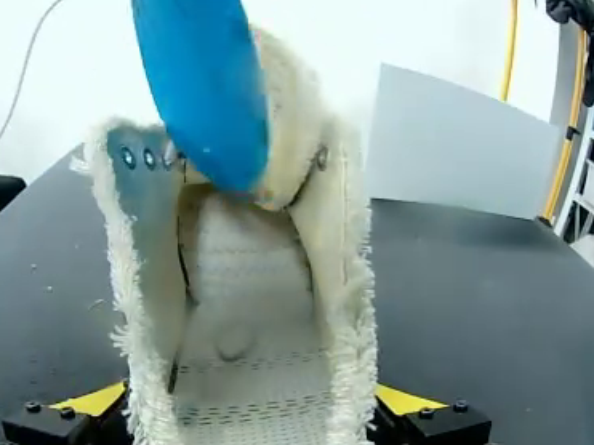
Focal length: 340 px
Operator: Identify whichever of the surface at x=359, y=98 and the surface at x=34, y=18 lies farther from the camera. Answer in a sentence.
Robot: The more distant is the surface at x=34, y=18.
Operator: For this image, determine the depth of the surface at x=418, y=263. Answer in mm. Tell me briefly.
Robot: About 242 millimeters from the camera.
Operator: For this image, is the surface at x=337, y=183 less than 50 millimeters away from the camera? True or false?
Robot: False.
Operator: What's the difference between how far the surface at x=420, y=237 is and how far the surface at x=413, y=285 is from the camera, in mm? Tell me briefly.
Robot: by 69 millimeters
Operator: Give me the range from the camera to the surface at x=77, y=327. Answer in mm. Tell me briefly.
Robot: Close to 138 millimeters.
